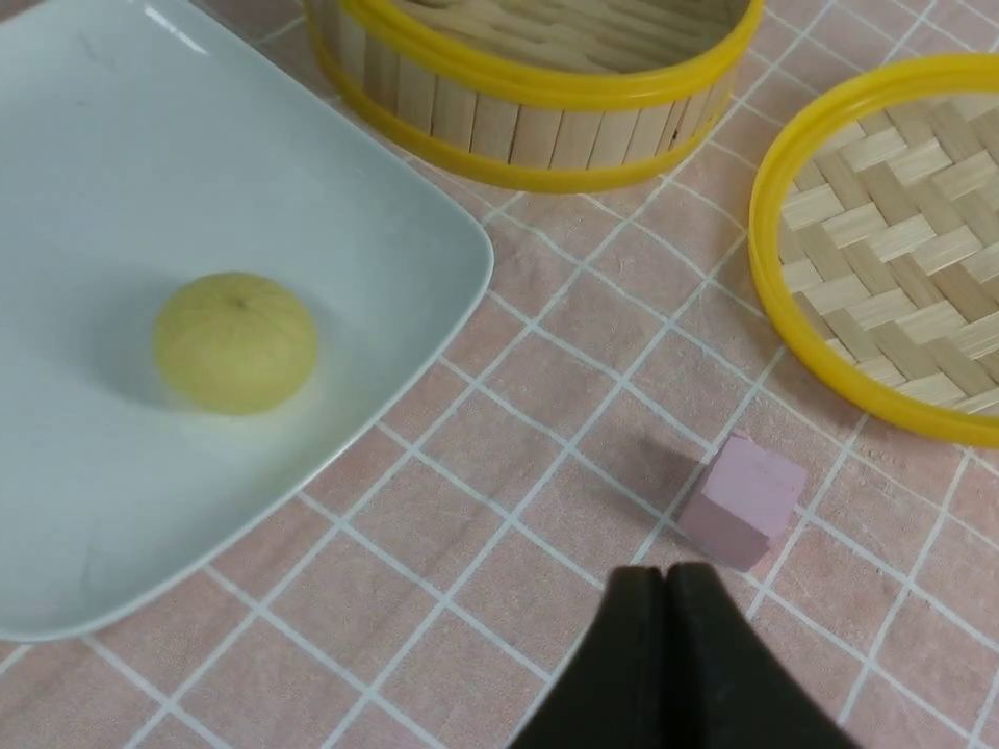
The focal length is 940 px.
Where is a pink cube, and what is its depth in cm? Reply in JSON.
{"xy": [745, 500], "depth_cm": 35.7}
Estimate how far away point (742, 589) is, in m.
0.376
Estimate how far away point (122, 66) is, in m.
0.426
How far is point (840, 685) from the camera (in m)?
0.364
